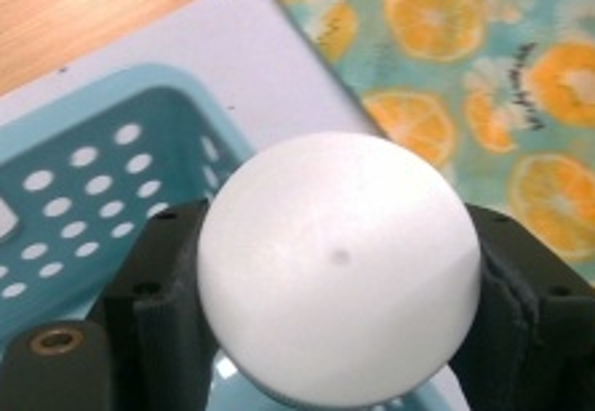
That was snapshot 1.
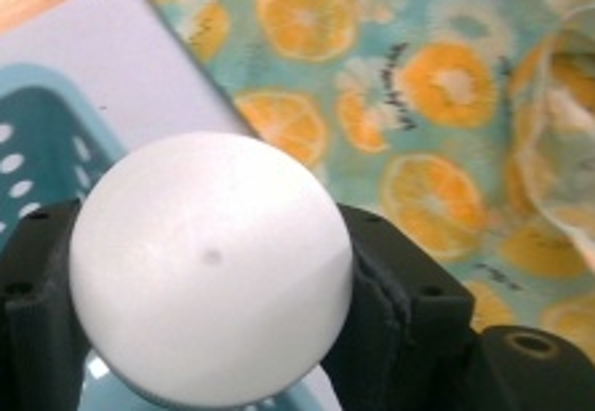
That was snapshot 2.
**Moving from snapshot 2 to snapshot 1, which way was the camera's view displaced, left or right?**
left

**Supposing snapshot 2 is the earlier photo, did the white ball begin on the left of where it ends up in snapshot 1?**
yes

